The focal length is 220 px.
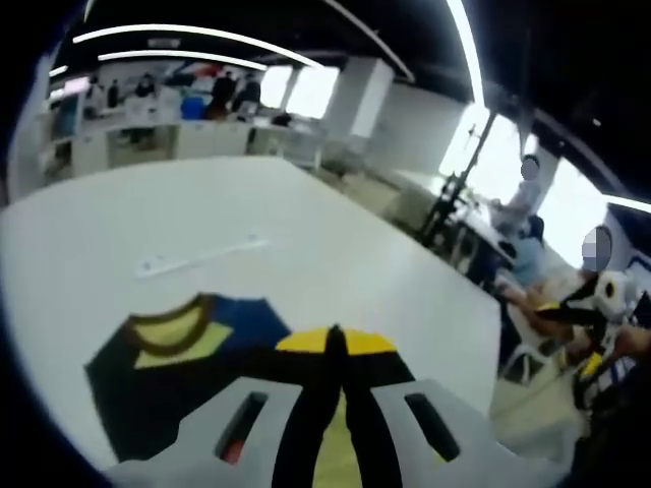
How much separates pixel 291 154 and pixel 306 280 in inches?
76.66

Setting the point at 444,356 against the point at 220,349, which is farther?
the point at 444,356

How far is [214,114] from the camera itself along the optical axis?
5.527 feet

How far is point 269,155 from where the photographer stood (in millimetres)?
2130

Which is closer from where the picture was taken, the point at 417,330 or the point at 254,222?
the point at 417,330

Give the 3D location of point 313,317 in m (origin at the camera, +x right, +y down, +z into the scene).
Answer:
(-0.032, 0.128, 0.328)

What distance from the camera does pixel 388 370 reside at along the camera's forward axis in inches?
2.59

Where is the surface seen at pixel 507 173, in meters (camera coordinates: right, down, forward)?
(3.396, -1.263, 3.091)

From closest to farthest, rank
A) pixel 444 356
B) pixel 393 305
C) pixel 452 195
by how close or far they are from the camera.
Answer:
pixel 444 356 < pixel 393 305 < pixel 452 195

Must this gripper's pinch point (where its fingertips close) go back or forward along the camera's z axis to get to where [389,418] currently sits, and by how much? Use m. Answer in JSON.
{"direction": "back", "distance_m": 0.080}

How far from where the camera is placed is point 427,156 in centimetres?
425.4

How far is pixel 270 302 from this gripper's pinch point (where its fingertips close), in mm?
229

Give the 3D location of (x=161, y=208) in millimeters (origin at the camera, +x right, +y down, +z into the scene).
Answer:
(-421, -70, 400)

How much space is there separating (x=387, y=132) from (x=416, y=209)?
131.66 inches

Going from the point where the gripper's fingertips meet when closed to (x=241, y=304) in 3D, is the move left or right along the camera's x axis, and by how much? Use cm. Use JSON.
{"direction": "left", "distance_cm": 13.5}

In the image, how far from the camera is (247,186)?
2.136 ft

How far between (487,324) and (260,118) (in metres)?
3.358

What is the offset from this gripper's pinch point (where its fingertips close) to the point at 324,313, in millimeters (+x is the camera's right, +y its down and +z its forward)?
(-12, 75, 219)

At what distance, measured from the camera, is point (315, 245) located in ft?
1.643

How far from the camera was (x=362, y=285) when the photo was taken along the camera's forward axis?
43.5 centimetres

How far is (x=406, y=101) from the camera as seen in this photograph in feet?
13.595

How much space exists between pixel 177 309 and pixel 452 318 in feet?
1.764

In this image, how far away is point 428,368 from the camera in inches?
11.59

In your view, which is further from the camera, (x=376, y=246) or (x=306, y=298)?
(x=376, y=246)

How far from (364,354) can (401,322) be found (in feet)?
1.103

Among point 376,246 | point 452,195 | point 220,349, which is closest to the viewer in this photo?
point 220,349

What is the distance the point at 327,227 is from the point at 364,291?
0.760 feet
